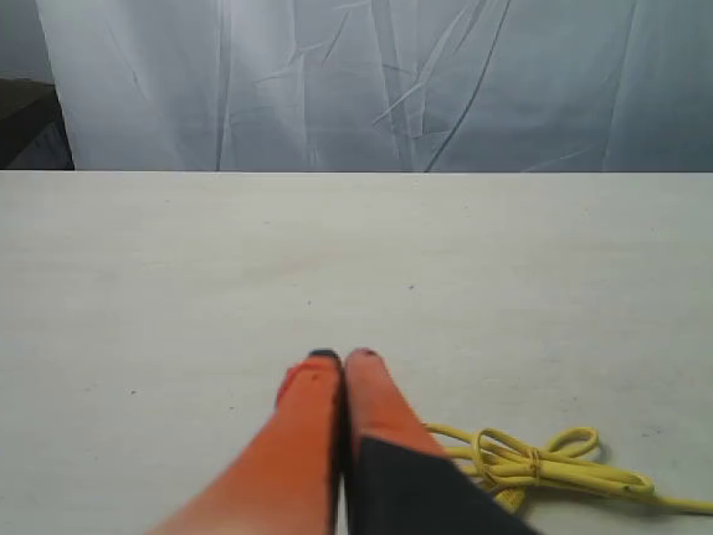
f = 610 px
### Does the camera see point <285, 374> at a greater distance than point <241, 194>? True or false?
false

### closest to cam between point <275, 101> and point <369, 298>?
It looks like point <369, 298> is nearer.

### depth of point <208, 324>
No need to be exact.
Maybe 46 cm.

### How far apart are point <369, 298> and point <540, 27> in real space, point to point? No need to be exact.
I get 47 cm.

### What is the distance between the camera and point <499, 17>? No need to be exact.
Maybe 74 cm.

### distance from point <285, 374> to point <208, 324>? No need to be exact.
Just about 8 cm.

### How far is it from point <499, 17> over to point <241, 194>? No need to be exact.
Approximately 39 cm.

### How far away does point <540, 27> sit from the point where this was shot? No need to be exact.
That's 75 cm.

